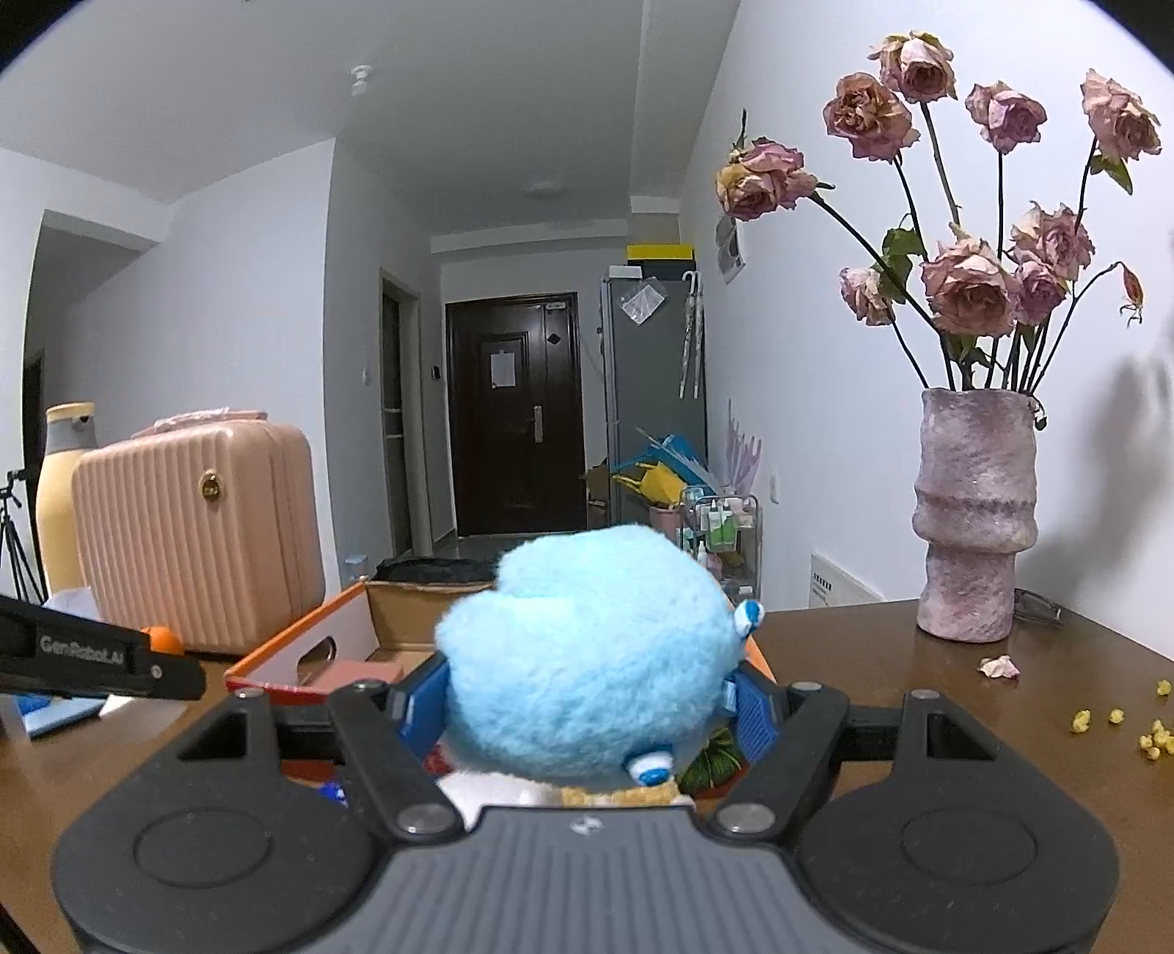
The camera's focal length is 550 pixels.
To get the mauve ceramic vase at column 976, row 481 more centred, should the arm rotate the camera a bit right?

yes

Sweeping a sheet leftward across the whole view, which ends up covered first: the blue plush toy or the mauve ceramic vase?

the mauve ceramic vase

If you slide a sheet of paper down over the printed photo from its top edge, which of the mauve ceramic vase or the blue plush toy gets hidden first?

the mauve ceramic vase

